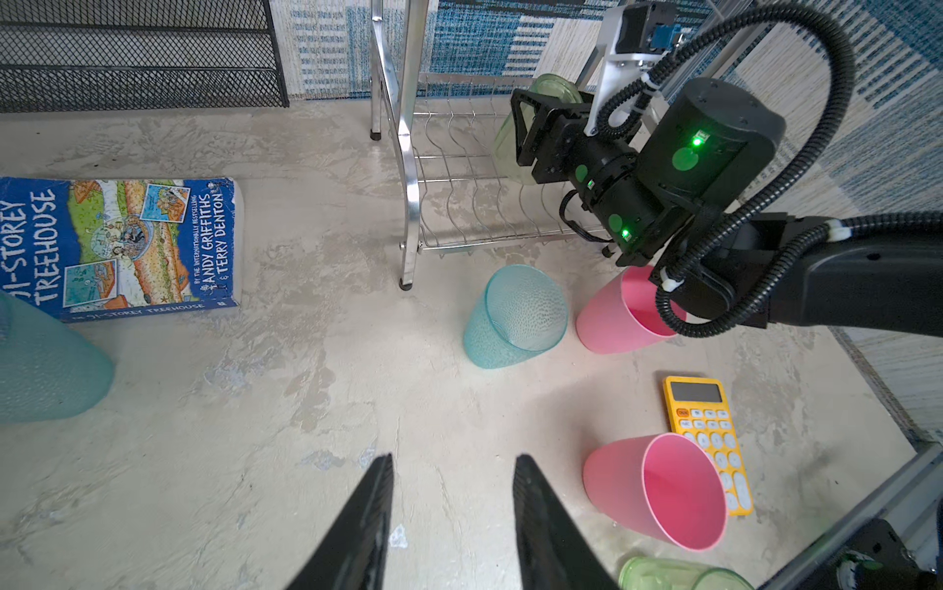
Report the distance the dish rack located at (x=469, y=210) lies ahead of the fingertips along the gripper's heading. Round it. Around 40 cm forward.
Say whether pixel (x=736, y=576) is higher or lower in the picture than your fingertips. Pixel (x=736, y=576) is lower in the picture.
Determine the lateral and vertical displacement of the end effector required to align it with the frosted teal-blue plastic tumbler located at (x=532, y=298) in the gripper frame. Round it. The alignment correction needed for the frosted teal-blue plastic tumbler located at (x=532, y=298) in the end effector's frame is 7 cm to the right and 5 cm down.
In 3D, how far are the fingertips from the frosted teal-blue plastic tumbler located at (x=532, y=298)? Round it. 22 cm.
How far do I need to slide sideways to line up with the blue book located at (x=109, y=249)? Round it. 33 cm to the left to line up with the blue book located at (x=109, y=249).
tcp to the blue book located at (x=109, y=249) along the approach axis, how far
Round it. 24 cm more.
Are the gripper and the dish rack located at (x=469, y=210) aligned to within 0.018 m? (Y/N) N
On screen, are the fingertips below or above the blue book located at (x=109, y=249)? In the image, the fingertips are below the blue book located at (x=109, y=249).
